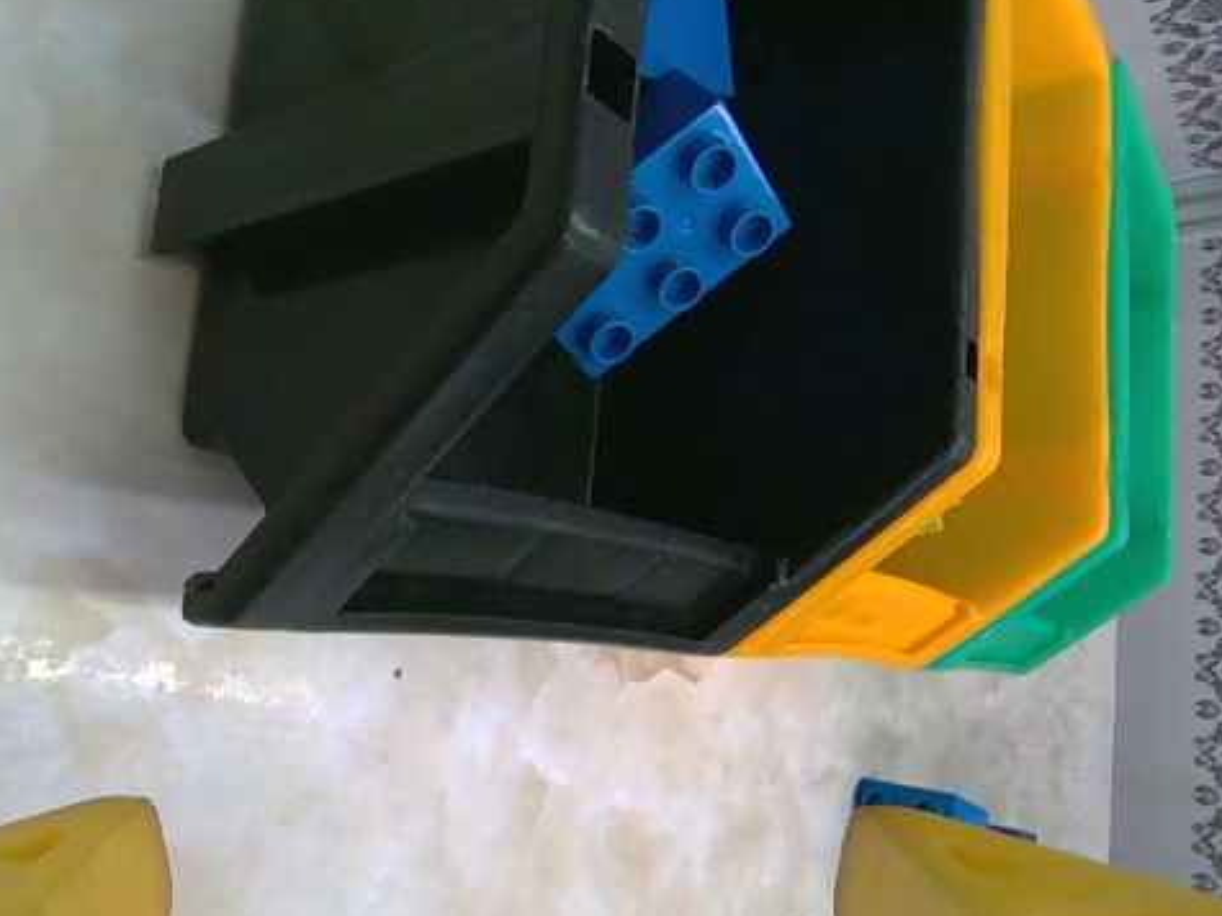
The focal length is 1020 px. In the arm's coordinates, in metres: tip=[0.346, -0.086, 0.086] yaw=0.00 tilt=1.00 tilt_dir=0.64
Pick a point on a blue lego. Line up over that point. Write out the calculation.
Blue lego: at (680, 243)
Going straight down, the gripper lands at: (100, 755)
Gap right in the image ≈ 0.084 m
Gap up in the image ≈ 0.084 m
Image right, in the arm's axes = (cos(yaw), sin(yaw)) = (cos(0.00), sin(0.00)) = (1.000, 0.000)
Image up, in the arm's axes = (-sin(yaw), cos(yaw)) = (0.000, 1.000)
Move = gap right × image right + gap up × image up = 0.084 × (1.000, 0.000) + 0.084 × (0.000, 1.000) = (0.084, 0.084) m
Goal = tip + move = (0.346, -0.086) + (0.084, 0.084) = (0.430, -0.002) m
Distance to move = √(0.084² + 0.084²) = 0.119 m
Lined up before moving (within 0.02 m)? 0.119 ≥ 0.02, so no
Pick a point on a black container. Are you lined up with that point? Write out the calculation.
Black container: at (412, 243)
Going straight down, the gripper lands at: (100, 755)
Gap right in the image ≈ 0.007 m
Gap up in the image ≈ 0.063 m
Image right, in the arm's axes = (cos(yaw), sin(yaw)) = (cos(0.00), sin(0.00)) = (1.000, 0.000)
Image up, in the arm's axes = (-sin(yaw), cos(yaw)) = (0.000, 1.000)
Move = gap right × image right + gap up × image up = 0.007 × (1.000, 0.000) + 0.063 × (0.000, 1.000) = (0.007, 0.063) m
Goal = tip + move = (0.346, -0.086) + (0.007, 0.063) = (0.353, -0.023) m
Distance to move = √(0.007² + 0.063²) = 0.063 m
Lined up (within 0.02 m)? 0.063 ≥ 0.02, so no
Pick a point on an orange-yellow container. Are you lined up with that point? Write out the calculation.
Orange-yellow container: at (1053, 325)
Going straight down, the gripper lands at: (100, 755)
Gap right in the image ≈ 0.235 m
Gap up in the image ≈ 0.092 m
Image right, in the arm's axes = (cos(yaw), sin(yaw)) = (cos(0.00), sin(0.00)) = (1.000, 0.000)
Image up, in the arm's axes = (-sin(yaw), cos(yaw)) = (0.000, 1.000)
Move = gap right × image right + gap up × image up = 0.235 × (1.000, 0.000) + 0.092 × (0.000, 1.000) = (0.235, 0.092) m
Goal = tip + move = (0.346, -0.086) + (0.235, 0.092) = (0.581, 0.006) m
Distance to move = √(0.235² + 0.092²) = 0.252 m
Lined up (within 0.02 m)? 0.252 ≥ 0.02, so no
